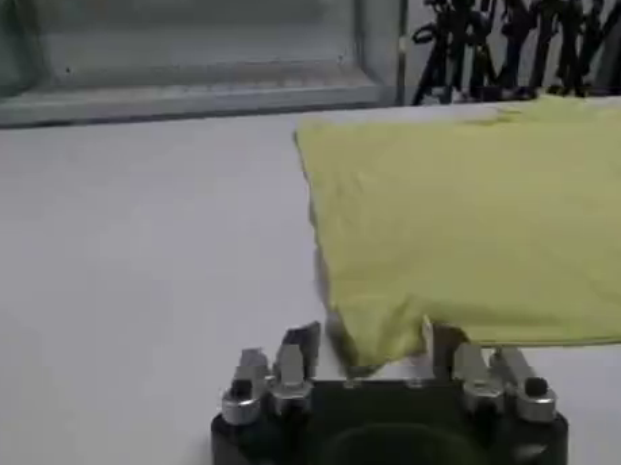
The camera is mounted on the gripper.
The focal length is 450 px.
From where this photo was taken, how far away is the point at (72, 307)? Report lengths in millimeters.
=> 250 millimeters.
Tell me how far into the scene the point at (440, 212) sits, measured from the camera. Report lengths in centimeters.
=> 31 centimeters.
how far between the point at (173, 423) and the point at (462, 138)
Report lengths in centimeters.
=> 38 centimeters.
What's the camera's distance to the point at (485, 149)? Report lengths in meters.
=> 0.42 meters.
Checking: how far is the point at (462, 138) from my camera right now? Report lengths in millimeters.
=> 447 millimeters.
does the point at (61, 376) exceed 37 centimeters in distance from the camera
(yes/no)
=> No.
